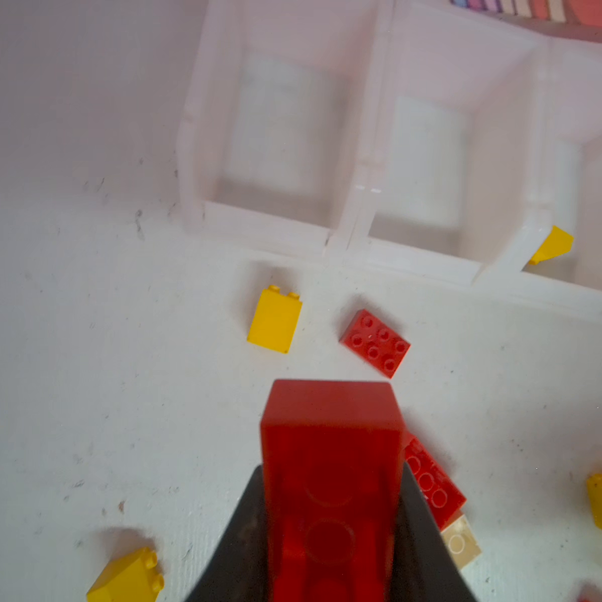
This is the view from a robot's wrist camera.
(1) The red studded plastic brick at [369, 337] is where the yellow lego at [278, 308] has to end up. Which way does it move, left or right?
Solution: right
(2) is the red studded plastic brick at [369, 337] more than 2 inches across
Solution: no
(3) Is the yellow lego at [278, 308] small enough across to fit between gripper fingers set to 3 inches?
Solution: yes
